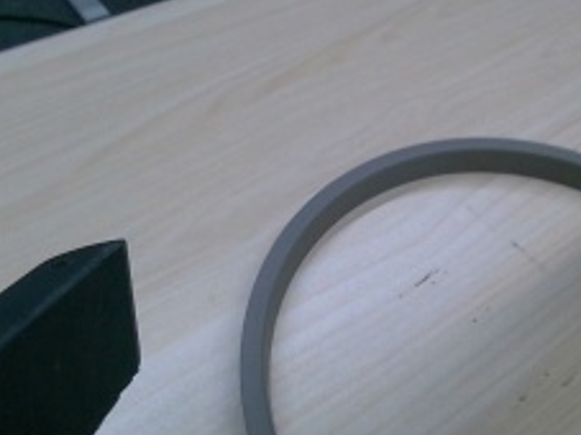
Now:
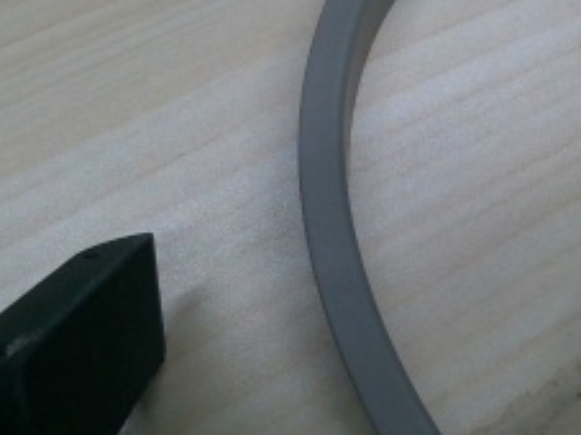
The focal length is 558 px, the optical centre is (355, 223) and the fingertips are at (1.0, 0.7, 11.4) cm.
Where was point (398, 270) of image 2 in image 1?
out of view
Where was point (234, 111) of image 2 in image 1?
[200, 352]
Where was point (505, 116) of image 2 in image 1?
[357, 341]
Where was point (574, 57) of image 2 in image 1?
[396, 302]
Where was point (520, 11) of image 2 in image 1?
[366, 276]
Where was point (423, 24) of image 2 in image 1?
[311, 288]
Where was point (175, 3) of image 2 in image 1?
[163, 286]
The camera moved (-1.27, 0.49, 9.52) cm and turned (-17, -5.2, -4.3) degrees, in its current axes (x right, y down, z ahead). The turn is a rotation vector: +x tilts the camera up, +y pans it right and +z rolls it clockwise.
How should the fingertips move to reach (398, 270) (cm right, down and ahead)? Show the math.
Match in image 1: out of view, so can't triangulate
Depth by eye ≈ 10.6 cm
Right of the camera = (x − centre x) × depth ÷ focal length = (398 − 355) × 10.6 ÷ 558 = 0.8 cm
Down from the camera = (y − centre y) × depth ÷ focal length = (270 − 223) × 10.6 ÷ 558 = 0.9 cm
From the fingertips = (right, down, depth) − fingertips = (0.8, 0.9, 10.6) − (1.0, 0.7, 11.4) = (-0.2, 0.2, -0.8) cm
Is that point where the fingertips would close? yes
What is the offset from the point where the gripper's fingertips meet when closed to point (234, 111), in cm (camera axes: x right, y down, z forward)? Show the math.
Match in image 1: (200, 352)
Lens distortion: small
Corrected for the turn = (200, 352) rotated by (17, 5.2, 4.3) degrees = (254, 174)
Parallax in y = 174 − 111 = 63 px
Pixels from centre = 174 − 223 = -49 px
Depth = (focal length × move down − pixels from centre × move ahead) ÷ parallax = (558 × 0.49 − (-49) × 9.52) ÷ 63 = (273.42 − (-466.48)) ÷ 63 = 739.9 ÷ 63 = 11.7 cm
Right of the camera = (x − centre x) × depth ÷ focal length = (234 − 355) × 11.7 ÷ 558 = -2.5 cm
Down from the camera = (y − centre y) × depth ÷ focal length = (111 − 223) × 11.7 ÷ 558 = -2.3 cm
From the fingertips = (right, down, depth) − fingertips = (-2.5, -2.3, 11.7) − (1.0, 0.7, 11.4) = (-3.5, -3.0, 0.3) cm
Is that point where the fingertips would close? no
